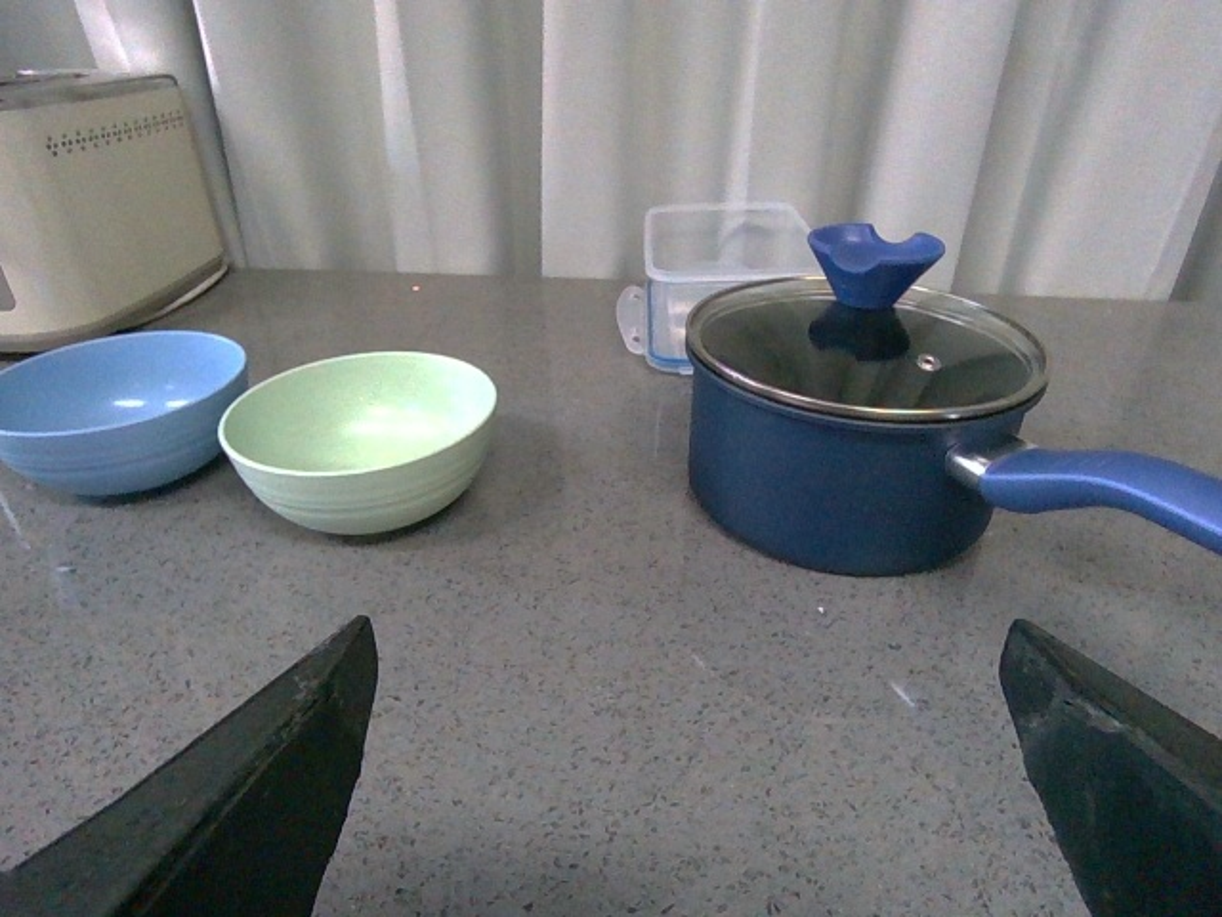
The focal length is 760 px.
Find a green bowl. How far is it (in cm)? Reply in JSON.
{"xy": [358, 444], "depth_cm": 44.1}
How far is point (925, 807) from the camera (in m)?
0.255
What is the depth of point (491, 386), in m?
0.402
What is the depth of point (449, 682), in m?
0.303
